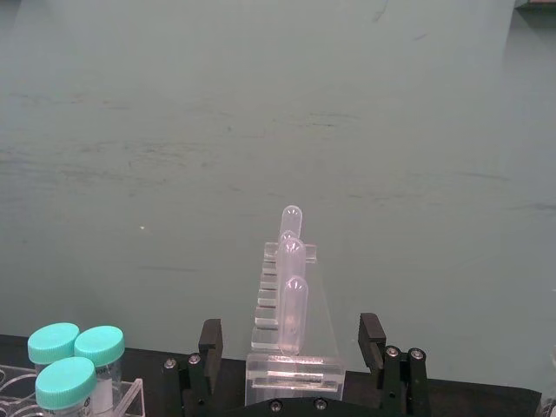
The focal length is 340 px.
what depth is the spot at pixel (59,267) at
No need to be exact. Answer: 70 cm
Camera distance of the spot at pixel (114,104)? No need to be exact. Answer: 60 cm
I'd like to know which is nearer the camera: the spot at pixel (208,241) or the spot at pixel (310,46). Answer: The spot at pixel (310,46)
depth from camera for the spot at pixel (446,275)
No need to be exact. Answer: 63 cm
